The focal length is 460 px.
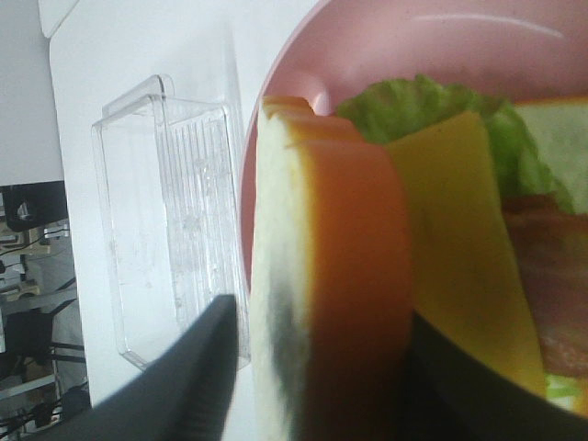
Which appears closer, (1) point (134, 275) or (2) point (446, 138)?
(2) point (446, 138)

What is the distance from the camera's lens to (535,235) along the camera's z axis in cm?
12.0

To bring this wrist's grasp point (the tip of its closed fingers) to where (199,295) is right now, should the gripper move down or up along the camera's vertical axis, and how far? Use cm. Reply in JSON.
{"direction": "down", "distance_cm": 3.8}

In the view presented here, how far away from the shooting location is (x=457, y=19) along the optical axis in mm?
155

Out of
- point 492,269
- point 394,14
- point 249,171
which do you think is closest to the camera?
point 492,269

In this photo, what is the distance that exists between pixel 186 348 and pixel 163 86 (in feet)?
0.71

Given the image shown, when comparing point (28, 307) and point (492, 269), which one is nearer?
point (492, 269)

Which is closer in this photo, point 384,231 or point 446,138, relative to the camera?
point 384,231

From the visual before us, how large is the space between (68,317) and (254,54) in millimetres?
3599

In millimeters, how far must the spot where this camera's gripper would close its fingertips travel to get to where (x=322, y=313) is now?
43

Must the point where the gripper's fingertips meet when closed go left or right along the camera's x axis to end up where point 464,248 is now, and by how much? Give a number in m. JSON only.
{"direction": "right", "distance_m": 0.050}

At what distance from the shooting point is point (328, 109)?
0.679ft

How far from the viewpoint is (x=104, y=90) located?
48.7cm

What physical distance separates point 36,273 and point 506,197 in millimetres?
4957

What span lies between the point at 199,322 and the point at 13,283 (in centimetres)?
475.2

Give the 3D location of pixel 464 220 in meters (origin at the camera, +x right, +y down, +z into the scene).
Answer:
(0.050, 0.005, 0.137)

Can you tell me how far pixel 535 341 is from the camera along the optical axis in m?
0.13

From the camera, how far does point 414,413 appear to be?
0.270 ft

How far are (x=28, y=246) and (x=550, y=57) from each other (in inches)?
184.65

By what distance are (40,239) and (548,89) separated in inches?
183.81

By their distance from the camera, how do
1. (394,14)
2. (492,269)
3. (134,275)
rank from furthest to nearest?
(134,275) → (394,14) → (492,269)

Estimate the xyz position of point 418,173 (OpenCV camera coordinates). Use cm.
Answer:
(4.0, -1.0, 15.0)

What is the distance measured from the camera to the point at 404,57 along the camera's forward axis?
0.17 meters

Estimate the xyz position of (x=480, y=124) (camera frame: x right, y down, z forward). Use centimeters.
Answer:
(5.3, -2.3, 13.2)

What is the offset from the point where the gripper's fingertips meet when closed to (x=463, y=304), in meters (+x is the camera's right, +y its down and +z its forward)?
(0.051, -0.001, 0.020)

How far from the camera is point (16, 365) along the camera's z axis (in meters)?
2.78

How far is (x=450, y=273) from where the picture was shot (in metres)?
0.14
